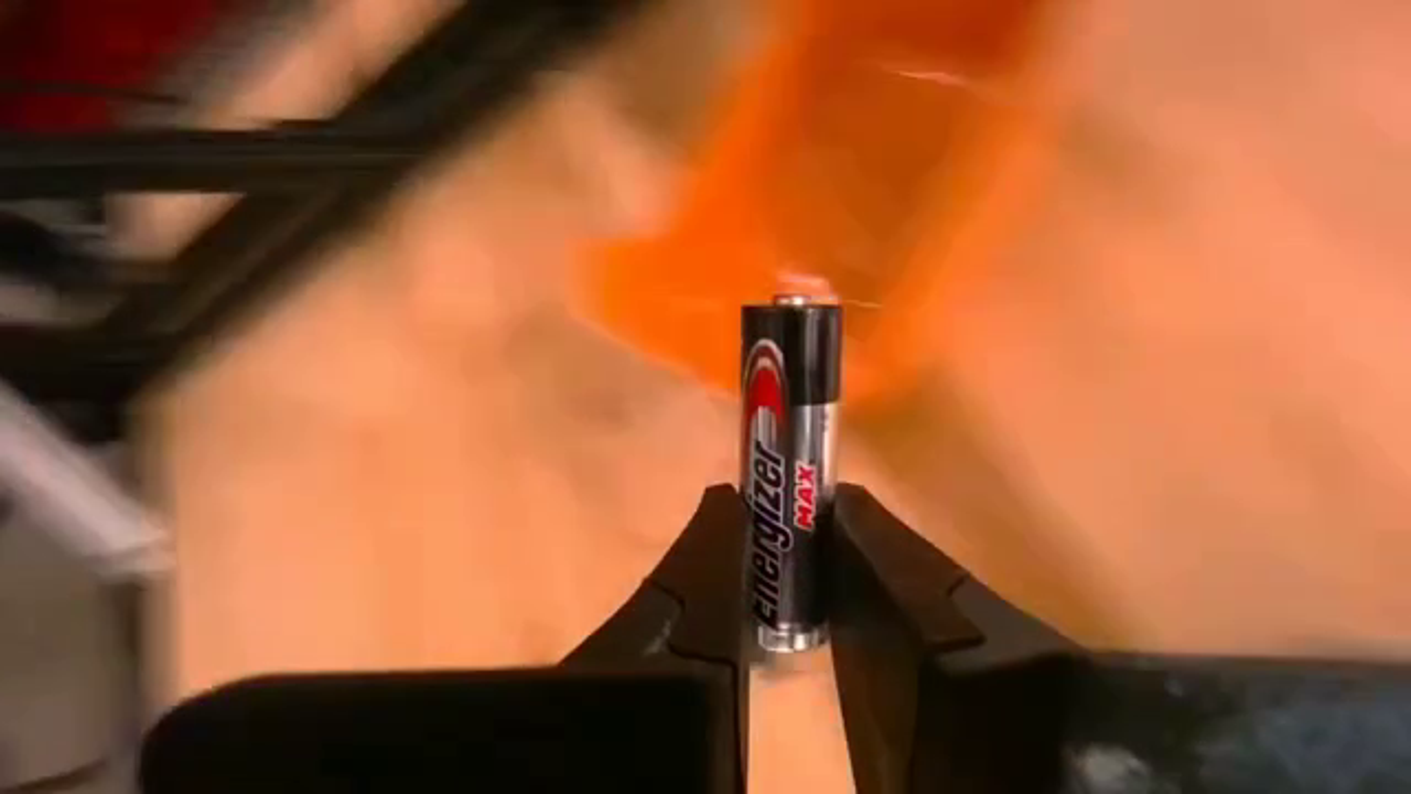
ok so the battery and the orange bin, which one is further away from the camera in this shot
The orange bin
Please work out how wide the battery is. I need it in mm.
13 mm
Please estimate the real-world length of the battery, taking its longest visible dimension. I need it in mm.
48 mm
